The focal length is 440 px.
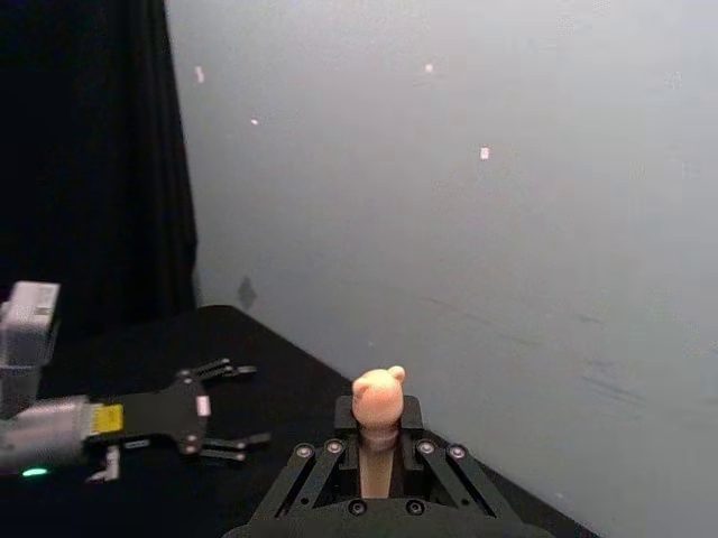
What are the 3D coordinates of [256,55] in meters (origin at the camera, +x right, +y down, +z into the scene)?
(-0.159, -0.341, 0.700)

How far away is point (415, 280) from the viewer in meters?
0.561

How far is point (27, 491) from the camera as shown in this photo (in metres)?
0.454

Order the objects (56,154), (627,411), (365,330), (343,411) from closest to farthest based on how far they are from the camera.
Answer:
(343,411) → (627,411) → (365,330) → (56,154)

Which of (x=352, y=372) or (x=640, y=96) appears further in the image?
(x=352, y=372)

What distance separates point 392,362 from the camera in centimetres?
62.2

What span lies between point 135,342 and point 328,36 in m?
0.584

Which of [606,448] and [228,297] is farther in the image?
[228,297]

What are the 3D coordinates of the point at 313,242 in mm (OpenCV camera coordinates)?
(-67, -42, 694)

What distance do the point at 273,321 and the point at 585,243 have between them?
0.572 m

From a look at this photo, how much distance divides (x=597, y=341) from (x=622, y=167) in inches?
6.31

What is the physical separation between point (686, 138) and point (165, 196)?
88.0cm

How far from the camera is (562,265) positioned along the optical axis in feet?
1.386

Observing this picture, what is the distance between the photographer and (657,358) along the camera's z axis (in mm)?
379

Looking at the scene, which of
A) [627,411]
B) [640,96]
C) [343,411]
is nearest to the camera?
[343,411]

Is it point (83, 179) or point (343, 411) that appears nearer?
point (343, 411)

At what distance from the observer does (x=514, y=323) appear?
1.552 ft

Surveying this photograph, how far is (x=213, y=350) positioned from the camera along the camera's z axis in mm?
752

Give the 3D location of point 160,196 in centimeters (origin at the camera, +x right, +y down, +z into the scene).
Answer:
(-40.7, -15.1, 91.8)

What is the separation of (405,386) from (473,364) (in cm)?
12.5

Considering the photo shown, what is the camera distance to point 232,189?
0.834 m

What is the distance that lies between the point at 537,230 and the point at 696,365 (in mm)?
172

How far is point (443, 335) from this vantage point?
21.49 inches
